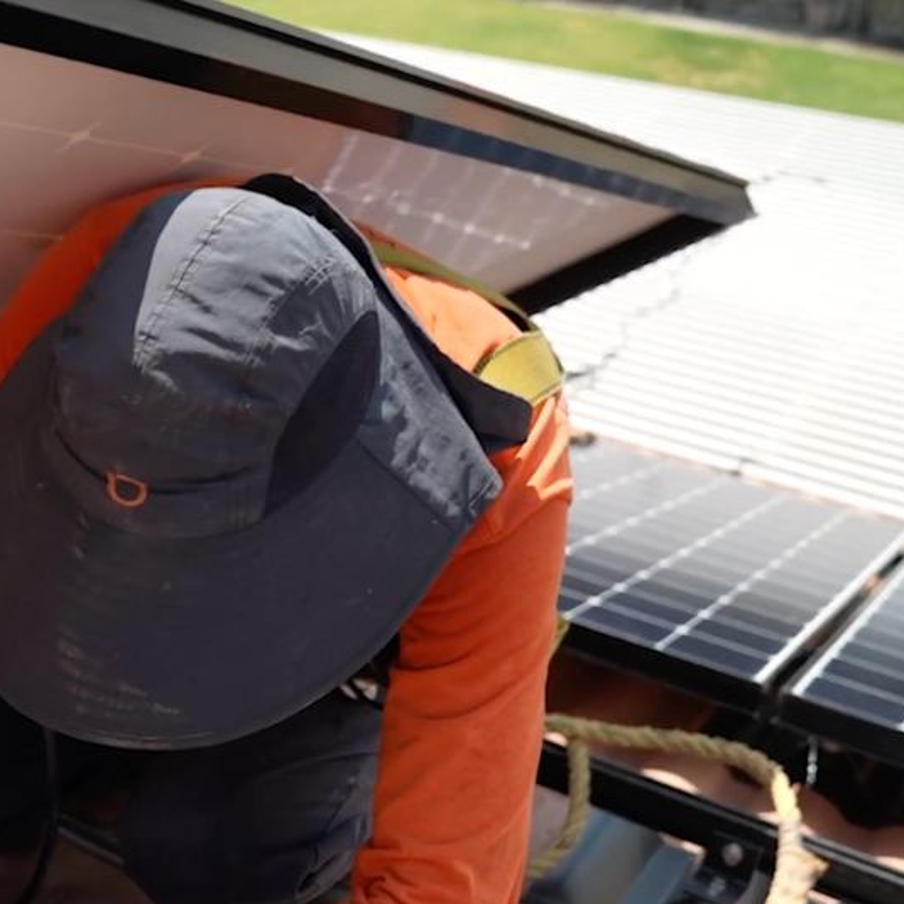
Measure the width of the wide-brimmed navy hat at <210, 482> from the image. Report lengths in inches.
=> My estimate is 13.5 inches.
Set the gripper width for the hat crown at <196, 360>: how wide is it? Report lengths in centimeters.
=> 17.7 centimeters, roughly.
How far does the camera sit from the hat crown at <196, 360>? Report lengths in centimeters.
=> It's 115.2 centimeters away.
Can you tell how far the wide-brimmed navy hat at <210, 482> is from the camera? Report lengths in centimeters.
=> That's 118.3 centimeters.
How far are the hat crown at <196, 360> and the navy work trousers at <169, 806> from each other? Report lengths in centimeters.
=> Close to 51.9 centimeters.
